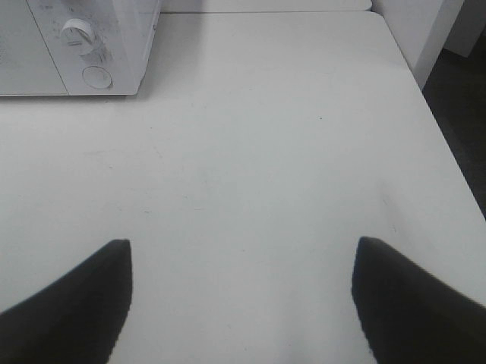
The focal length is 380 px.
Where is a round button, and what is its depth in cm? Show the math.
Pixel: (96, 77)
Opposite edges: (83, 77), (111, 77)
Span in pixels = 111 - 83 = 28 px
Real span ≈ 3.6 cm
Depth = focal length · real span / span in pixels = 380 · 3.6 / 28 = 48.9 cm
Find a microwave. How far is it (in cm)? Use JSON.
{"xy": [64, 47], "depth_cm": 45.7}
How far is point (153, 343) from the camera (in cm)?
33.0
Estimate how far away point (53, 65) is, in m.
0.48
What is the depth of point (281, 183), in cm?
43.6
